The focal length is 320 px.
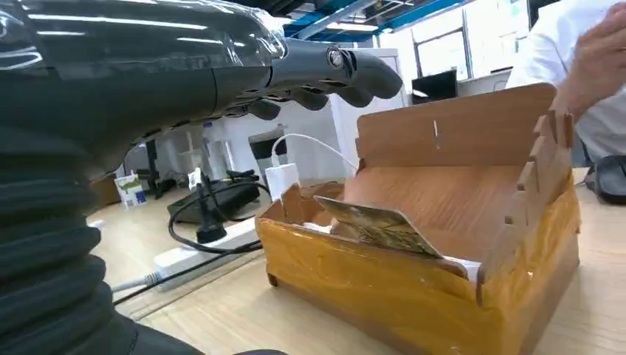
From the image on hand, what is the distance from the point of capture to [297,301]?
262mm

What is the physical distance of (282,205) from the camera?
0.296 meters

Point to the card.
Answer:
(380, 226)

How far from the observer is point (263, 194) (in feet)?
2.177

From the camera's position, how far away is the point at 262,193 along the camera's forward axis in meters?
0.671
